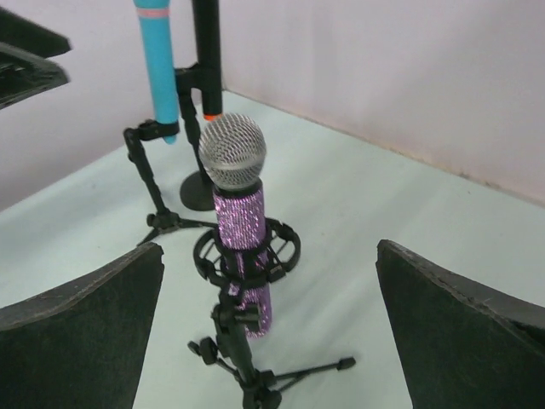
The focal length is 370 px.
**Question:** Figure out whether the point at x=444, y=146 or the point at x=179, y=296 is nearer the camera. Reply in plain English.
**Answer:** The point at x=179, y=296 is closer.

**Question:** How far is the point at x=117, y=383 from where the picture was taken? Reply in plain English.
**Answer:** Close to 10.4cm.

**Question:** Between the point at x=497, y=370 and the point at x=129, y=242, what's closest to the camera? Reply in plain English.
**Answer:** It looks like the point at x=497, y=370 is nearer.

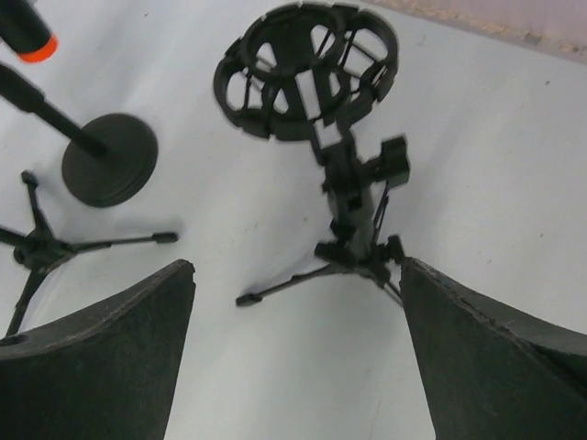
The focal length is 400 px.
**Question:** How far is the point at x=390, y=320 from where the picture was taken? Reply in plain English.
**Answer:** Close to 31.8cm.

